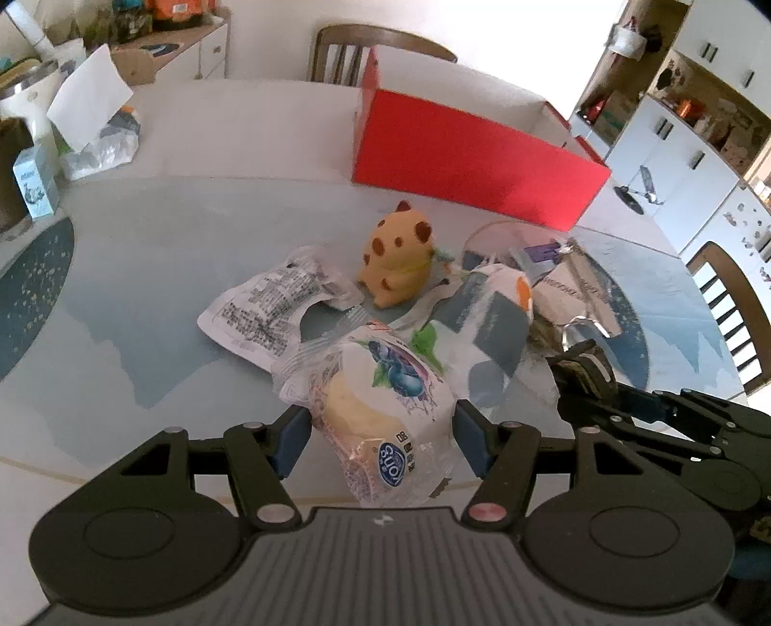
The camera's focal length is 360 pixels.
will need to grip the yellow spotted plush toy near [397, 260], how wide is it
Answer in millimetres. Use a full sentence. The yellow spotted plush toy near [397, 260] has a width of 46 millimetres.
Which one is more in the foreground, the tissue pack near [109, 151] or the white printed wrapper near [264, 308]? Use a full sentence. The nearer to the camera, of the tissue pack near [109, 151] and the white printed wrapper near [264, 308], is the white printed wrapper.
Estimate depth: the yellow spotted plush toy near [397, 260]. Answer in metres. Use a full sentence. Looking through the camera, the yellow spotted plush toy near [397, 260] is about 0.226 metres away.
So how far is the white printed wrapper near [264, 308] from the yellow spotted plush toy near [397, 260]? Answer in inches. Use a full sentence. As the crow flies, the white printed wrapper near [264, 308] to the yellow spotted plush toy near [397, 260] is 3.6 inches.
